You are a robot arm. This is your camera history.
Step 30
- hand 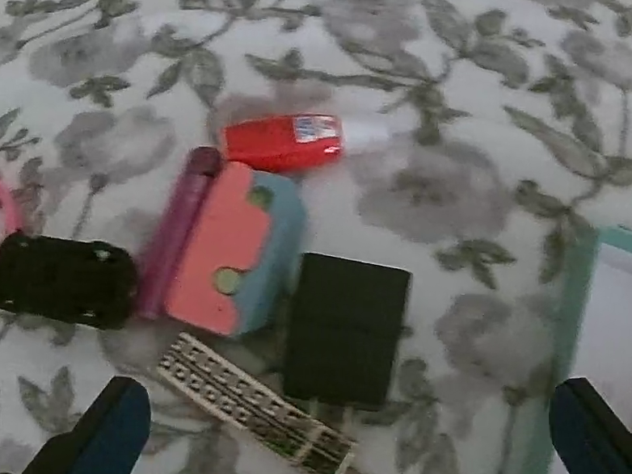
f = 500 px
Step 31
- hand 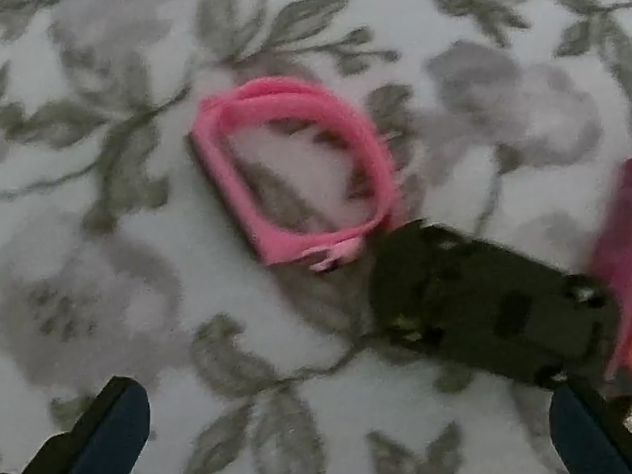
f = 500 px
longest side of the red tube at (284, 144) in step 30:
7.7cm
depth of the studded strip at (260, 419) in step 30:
17.5cm
